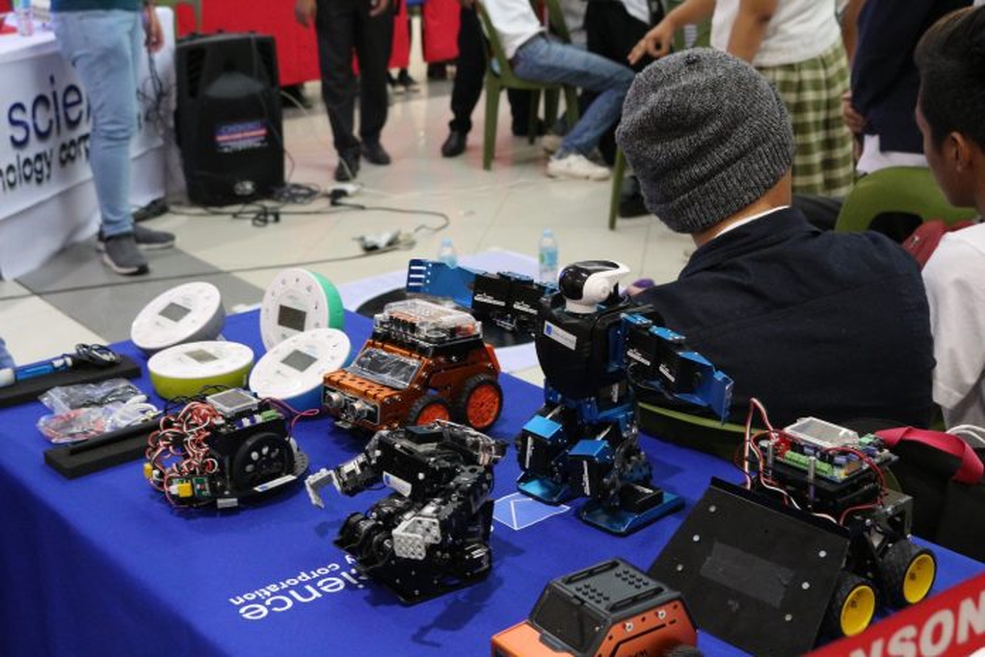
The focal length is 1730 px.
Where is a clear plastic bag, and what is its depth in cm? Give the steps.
Location: (92, 409)
Edge pixels: (38, 419), (152, 404)
Apparent span = sqrt((152 - 38)**2 + (419 - 404)**2) = 115 px
Real span ~ 17.6 cm
Distance = focal length * real span / apparent span = 1730 * 17.6 / 115 = 264.8 cm
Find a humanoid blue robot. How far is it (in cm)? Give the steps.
Location: (589, 385)
Edge pixels: (515, 275), (663, 516)
Apparent span = sqrt((663 - 515)**2 + (516 - 275)**2) = 283 px
Real span ~ 37.2 cm
Distance = focal length * real span / apparent span = 1730 * 37.2 / 283 = 227.4 cm
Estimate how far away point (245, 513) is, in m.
2.365
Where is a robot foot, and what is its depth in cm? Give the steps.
Location: (630, 509)
Edge pixels: (579, 517), (681, 499)
Apparent span = sqrt((681 - 579)**2 + (517 - 499)**2) = 104 px
Real span ~ 13.8 cm
Distance = focal length * real span / apparent span = 1730 * 13.8 / 104 = 229.6 cm
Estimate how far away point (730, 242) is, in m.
2.585
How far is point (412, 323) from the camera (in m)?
2.580
